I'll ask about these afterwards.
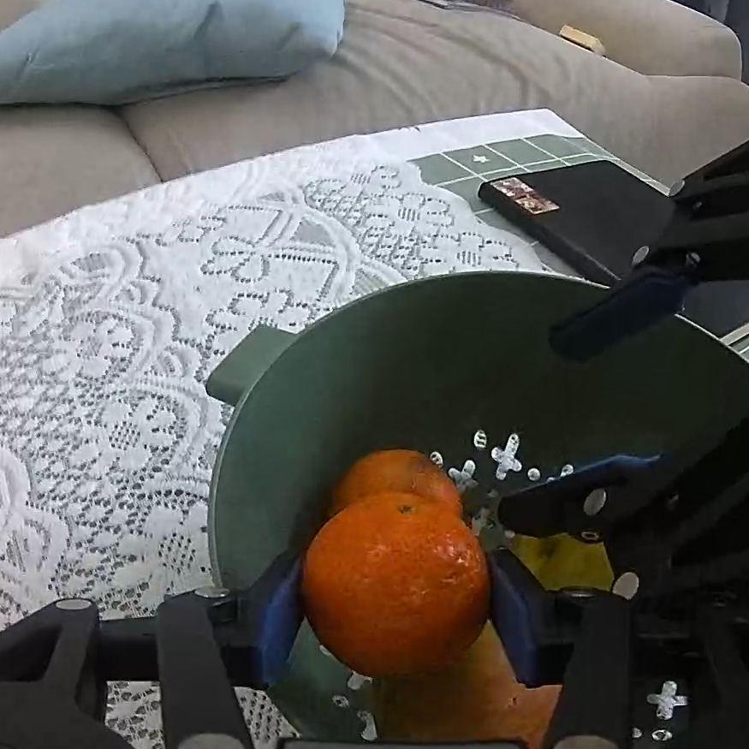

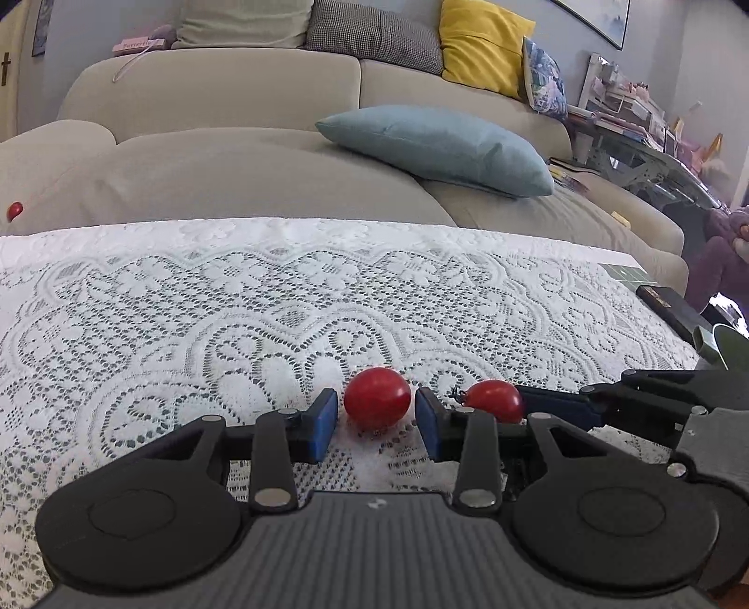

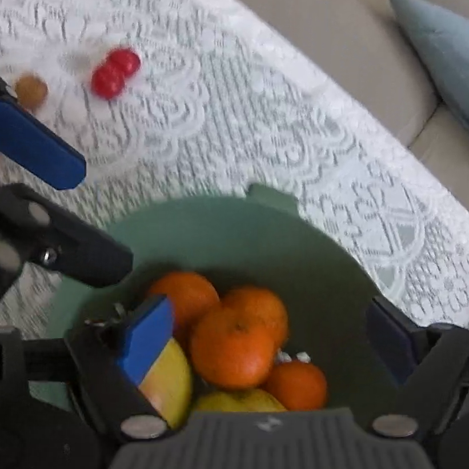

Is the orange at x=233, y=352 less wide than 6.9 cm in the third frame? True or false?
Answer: true
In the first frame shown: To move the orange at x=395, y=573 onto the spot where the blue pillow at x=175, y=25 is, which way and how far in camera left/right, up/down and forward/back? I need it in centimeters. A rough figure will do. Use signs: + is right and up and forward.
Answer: [-22, +41, +39]
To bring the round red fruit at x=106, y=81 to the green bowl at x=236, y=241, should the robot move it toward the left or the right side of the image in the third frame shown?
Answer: right
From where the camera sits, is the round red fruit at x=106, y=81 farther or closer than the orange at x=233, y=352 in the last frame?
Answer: farther
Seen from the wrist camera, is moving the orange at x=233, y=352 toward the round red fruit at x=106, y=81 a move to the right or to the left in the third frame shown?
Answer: left
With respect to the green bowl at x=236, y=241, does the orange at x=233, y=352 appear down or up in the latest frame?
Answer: down
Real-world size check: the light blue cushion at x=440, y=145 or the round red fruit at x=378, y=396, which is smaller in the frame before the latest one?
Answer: round red fruit
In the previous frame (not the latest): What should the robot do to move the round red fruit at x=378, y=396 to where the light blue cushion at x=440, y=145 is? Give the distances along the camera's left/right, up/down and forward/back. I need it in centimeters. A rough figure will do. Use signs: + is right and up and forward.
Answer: [+11, +33, +41]
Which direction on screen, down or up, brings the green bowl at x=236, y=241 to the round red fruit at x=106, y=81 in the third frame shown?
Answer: up
